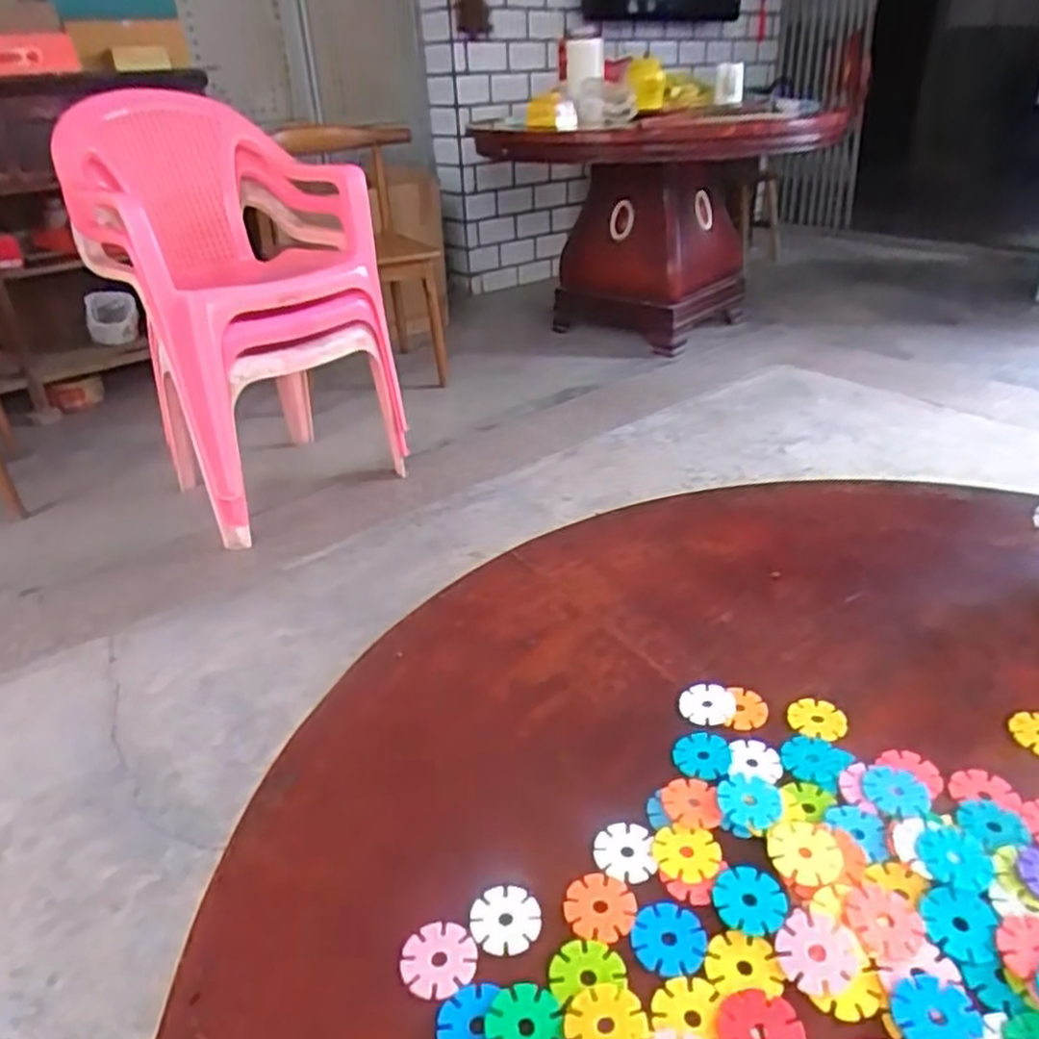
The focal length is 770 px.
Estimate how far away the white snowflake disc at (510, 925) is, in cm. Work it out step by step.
Endpoints: (469, 921), (542, 921)
True span ≈ 3.3 cm
Span in pixels = 542 − 469 = 73 px
Depth = focal length × true span ÷ span in pixels = 770 × 3.3 ÷ 73 = 34.8 cm
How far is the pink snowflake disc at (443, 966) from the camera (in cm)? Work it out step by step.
Endpoints: (438, 921), (438, 1001)
True span ≈ 3.4 cm
Span in pixels = 1001 − 921 = 80 px
Depth = focal length × true span ÷ span in pixels = 770 × 3.4 ÷ 80 = 32.7 cm
